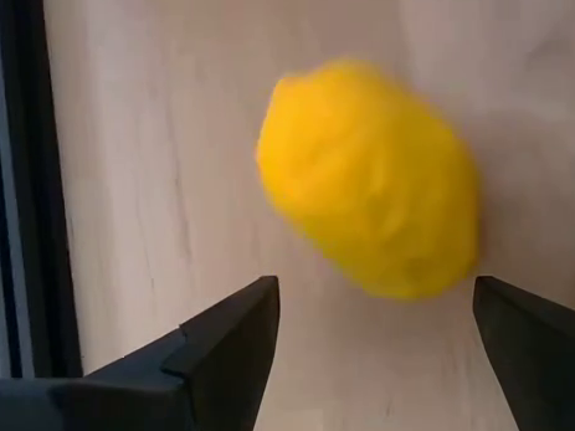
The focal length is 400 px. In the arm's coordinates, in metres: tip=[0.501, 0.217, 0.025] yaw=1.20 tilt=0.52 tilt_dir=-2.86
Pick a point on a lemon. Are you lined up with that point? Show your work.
Lemon: pixel (368, 180)
Going straight down, the gripper lands at: (398, 291)
Error right in the picture ≈ 0.003 m
Error up in the picture ≈ 0.027 m
Picture right, in the arm's axes = (cos(yaw), sin(yaw)) = (cos(1.20), sin(1.20)) = (0.362, 0.932)
Picture up, in the arm's axes = (-sin(yaw), cos(yaw)) = (-0.932, 0.362)
Move = error right · picture right + error up · picture up = 0.003 · (0.362, 0.932) + 0.027 · (-0.932, 0.362) = (-0.024, 0.013) m
Goal = tip + move = (0.501, 0.217) + (-0.024, 0.013) = (0.477, 0.230) m
Distance to move = √((-0.024)² + 0.013²) = 0.027 m
Lined up (within 0.02 m)? 0.027 ≥ 0.02, so no
